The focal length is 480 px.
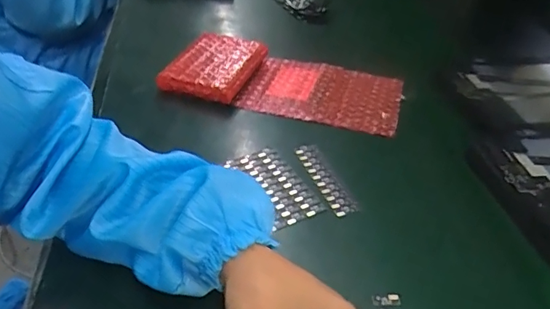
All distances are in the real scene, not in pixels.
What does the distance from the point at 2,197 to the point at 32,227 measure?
3.0cm

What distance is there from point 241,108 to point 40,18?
0.401m

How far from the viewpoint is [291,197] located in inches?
17.41

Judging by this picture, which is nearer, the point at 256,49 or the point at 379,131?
the point at 379,131

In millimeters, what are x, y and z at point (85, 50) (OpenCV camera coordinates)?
(-305, -168, 776)

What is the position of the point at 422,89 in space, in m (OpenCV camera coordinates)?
(0.201, -0.088, 0.654)

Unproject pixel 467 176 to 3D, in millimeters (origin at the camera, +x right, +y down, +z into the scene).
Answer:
(189, 21, 473)

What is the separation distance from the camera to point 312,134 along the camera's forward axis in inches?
20.76

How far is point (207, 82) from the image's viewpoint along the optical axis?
1.847 feet

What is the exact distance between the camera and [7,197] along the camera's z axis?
34.9 cm

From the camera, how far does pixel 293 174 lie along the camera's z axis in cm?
46.6

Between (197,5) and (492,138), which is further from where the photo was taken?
(197,5)

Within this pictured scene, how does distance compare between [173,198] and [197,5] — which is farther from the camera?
[197,5]

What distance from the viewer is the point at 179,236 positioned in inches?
11.77

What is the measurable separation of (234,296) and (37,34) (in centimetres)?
63.2

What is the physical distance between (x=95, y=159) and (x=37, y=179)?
1.87 inches

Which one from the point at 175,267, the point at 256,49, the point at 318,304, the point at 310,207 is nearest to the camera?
the point at 318,304

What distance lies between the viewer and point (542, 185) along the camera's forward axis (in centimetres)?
44.9

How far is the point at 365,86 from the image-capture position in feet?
1.947

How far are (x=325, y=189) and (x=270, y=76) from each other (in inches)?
8.21

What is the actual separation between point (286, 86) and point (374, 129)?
0.124 meters

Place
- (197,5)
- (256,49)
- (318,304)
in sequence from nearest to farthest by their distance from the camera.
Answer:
(318,304) → (256,49) → (197,5)

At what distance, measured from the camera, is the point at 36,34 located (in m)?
0.745
